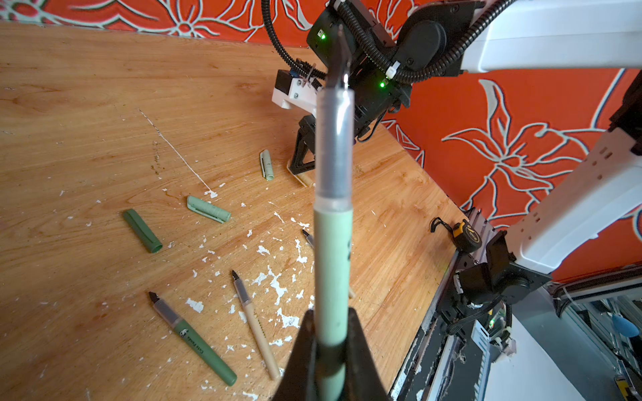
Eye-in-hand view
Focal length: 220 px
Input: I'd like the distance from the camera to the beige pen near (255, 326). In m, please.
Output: About 0.258 meters
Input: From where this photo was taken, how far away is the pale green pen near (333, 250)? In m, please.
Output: About 0.059 meters
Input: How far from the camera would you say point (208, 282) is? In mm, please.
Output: About 269 millimeters
